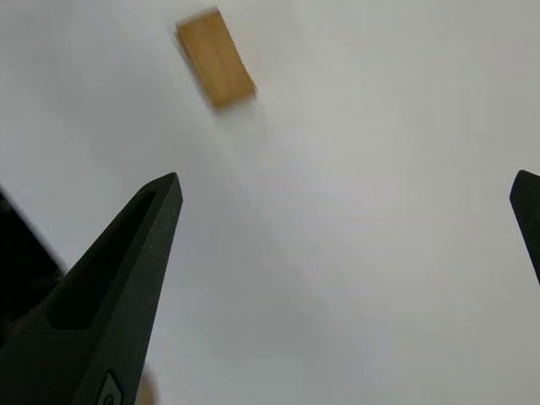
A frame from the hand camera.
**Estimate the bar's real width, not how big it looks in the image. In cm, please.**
About 3.6 cm

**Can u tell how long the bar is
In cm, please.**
About 6.6 cm

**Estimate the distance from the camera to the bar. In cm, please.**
About 32.2 cm

